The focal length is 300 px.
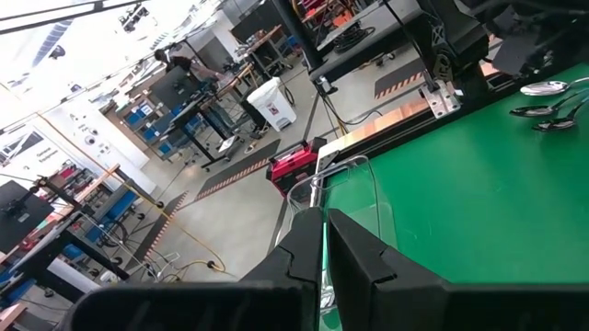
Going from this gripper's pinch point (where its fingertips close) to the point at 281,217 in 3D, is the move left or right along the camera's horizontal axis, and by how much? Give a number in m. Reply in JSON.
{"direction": "left", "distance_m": 0.141}

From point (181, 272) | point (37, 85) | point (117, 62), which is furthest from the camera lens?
point (117, 62)

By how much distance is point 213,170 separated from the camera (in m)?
4.657

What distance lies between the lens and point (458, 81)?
578mm

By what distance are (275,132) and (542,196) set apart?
389.7cm

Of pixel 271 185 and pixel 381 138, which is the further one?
pixel 271 185

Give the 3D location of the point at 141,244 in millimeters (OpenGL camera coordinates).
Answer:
(-2095, -1020, -3980)

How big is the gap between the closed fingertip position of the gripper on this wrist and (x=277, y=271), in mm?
50

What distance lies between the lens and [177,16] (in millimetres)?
4902

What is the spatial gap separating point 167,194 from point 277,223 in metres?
3.464

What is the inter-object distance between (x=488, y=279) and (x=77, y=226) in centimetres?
388.9

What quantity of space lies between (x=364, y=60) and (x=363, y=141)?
37.1 centimetres

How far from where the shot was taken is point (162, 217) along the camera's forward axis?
4.364 metres

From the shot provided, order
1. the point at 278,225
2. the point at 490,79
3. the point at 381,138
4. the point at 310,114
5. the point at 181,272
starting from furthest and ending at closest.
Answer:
the point at 310,114 → the point at 181,272 → the point at 278,225 → the point at 381,138 → the point at 490,79

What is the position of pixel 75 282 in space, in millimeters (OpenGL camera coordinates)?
(-2139, -1103, -2838)

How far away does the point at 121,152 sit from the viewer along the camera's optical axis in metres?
5.309

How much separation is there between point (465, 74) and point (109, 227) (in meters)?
4.295

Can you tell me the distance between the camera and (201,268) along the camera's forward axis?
2.623 metres

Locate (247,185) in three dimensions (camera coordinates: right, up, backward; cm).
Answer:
(-57.0, -19.4, -340.5)

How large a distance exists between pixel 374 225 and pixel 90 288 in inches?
134.91

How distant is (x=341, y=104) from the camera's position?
3528 millimetres

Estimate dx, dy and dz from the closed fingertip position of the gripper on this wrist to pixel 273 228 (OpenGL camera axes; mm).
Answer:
(-196, -459, -2261)

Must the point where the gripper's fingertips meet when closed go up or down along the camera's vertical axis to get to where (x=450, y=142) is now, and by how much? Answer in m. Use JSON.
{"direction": "up", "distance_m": 0.067}

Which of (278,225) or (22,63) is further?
(22,63)

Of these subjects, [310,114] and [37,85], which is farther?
[37,85]

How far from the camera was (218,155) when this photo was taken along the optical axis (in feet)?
15.278

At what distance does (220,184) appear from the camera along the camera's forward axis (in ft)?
12.993
